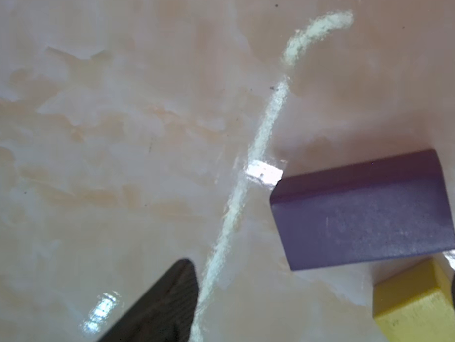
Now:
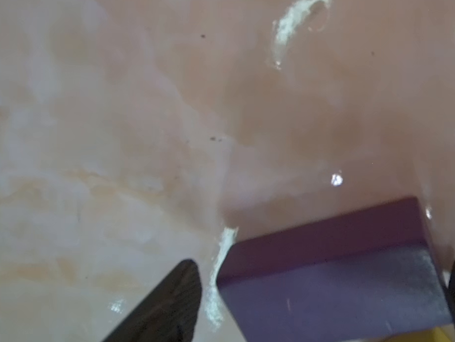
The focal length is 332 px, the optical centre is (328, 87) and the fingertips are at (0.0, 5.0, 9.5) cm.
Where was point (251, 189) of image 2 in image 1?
[296, 133]
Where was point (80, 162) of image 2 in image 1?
[161, 101]
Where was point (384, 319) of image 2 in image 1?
[401, 243]
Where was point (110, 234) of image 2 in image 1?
[173, 166]
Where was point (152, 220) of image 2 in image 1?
[211, 156]
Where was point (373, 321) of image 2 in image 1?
[391, 245]
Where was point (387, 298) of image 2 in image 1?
[406, 226]
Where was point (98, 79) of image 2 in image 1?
[189, 34]
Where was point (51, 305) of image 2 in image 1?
[110, 230]
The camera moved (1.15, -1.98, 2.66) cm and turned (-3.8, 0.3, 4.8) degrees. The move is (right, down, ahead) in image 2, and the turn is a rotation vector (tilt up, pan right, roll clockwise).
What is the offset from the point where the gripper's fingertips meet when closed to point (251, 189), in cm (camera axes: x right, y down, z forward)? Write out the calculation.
Match in image 1: (296, 133)
Lens distortion: small
With the camera's turn undone = (296, 133) rotated by (3.8, -0.3, -4.8) degrees = (298, 113)
Parallax in y = 113 - 189 = -76 px
Pixels from centre = 113 - 87 = 26 px
Depth = (focal length * move down - pixels from centre * move ahead) / parallax = (332 * (-1.98) - 26 * 2.66) / (-76) = (-657.36 - 69.16) / (-76) = -726.52 / (-76) = 9.6 cm
Right of the camera = (x - centre x) * depth / focal length = (251 - 328) * 9.6 / 332 = -2.2 cm
Down from the camera = (y - centre y) * depth / focal length = (189 - 87) * 9.6 / 332 = 2.9 cm
From the fingertips = (right, down, depth) - fingertips = (-2.2, 2.9, 9.6) - (0.0, 5.0, 9.5) = (-2.2, -2.1, 0.1) cm
If I closed now, would that point be between the fingertips? no
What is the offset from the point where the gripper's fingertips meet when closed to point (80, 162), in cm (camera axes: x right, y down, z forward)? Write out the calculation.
Match in image 1: (161, 101)
Lens distortion: small
With the camera's turn undone = (161, 101) rotated by (3.8, -0.3, -4.8) degrees = (160, 93)
Parallax in x = 160 - 80 = 80 px
Pixels from centre = 160 - 328 = -168 px
Depth = (focal length * move right - pixels from centre * move ahead) / parallax = (332 * 1.15 - (-168) * 2.66) / 80 = (381.8 - (-446.88)) / 80 = 828.68 / 80 = 10.4 cm
Right of the camera ~ -7.8 cm
Down from the camera ~ 2.2 cm
From the fingertips = (right, down, depth) - fingertips = (-7.8, 2.2, 10.4) - (0.0, 5.0, 9.5) = (-7.8, -2.8, 0.9) cm
If I closed now, would that point be between the fingertips? no
